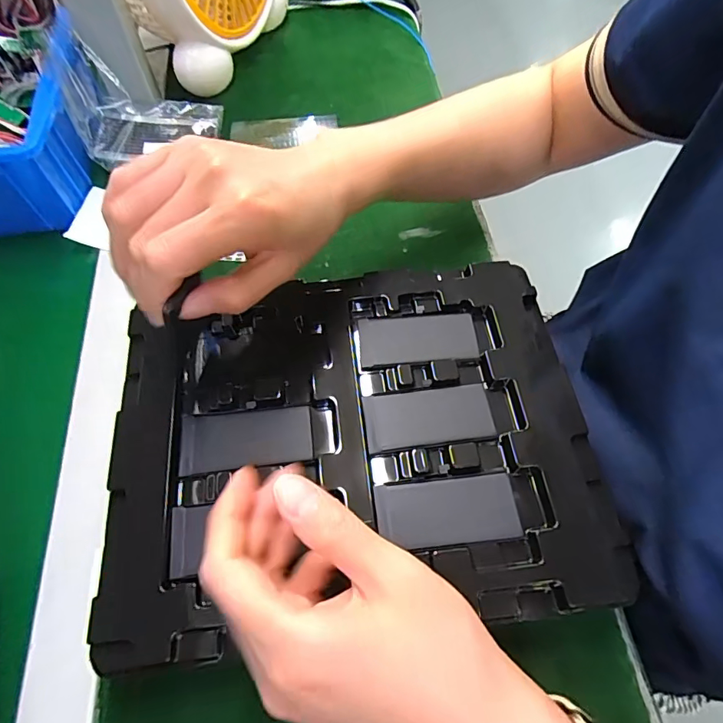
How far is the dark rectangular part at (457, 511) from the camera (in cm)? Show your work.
Opposite edges: (377, 520), (516, 505)
True size ≈ 7.7 cm
Size in pixels = √((516 − 377)² + (520 − 505)²) = 140 px
Focal length ≈ 460 px
Distance from the camera = focal length × true size / size in pixels = 460 × 7.7 / 140 = 25.3 cm
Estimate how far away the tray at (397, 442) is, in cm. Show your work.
Opposite edges: (88, 626), (634, 553)
True size ≈ 34.1 cm
Size in pixels = √((634 − 88)² + (626 − 553)²) = 551 px
Distance from the camera = focal length × true size / size in pixels = 460 × 34.1 / 551 = 28.5 cm
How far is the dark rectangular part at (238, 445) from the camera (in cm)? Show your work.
Opposite edges: (179, 447), (311, 435)
True size ≈ 7.9 cm
Size in pixels = √((311 − 179)² + (447 − 435)²) = 133 px
Distance from the camera = focal length × true size / size in pixels = 460 × 7.9 / 133 = 27.3 cm
